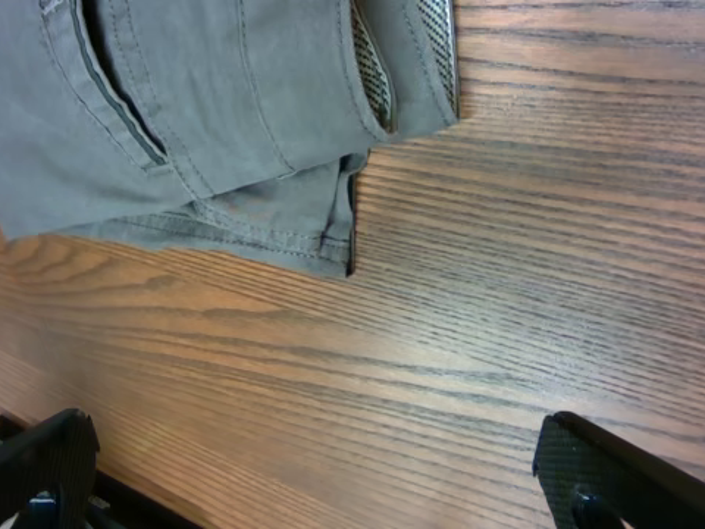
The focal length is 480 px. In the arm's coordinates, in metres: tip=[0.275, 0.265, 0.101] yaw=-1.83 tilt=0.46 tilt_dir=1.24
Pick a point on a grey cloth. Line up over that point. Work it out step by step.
Grey cloth: pixel (221, 160)
Spot straight below the gripper: (442, 253)
Gap right in the picture ~ -0.091 m
Gap up in the picture ~ 0.031 m
Picture right, in the arm's axes = (cos(yaw), sin(yaw)) = (cos(-1.83), sin(-1.83)) = (-0.256, -0.967)
Picture up, in the arm's axes = (-sin(yaw), cos(yaw)) = (0.967, -0.256)
Move = gap right * picture right + gap up * picture up = -0.091 * (-0.256, -0.967) + 0.031 * (0.967, -0.256) = (0.053, 0.080) m
New position = tip + move = (0.275, 0.265) + (0.053, 0.080) = (0.328, 0.345) m
Length of the move = sqrt(0.053**2 + 0.080**2) = 0.096 m
Lined up to begin with (within 0.02 m)? 0.096 >= 0.02, so no
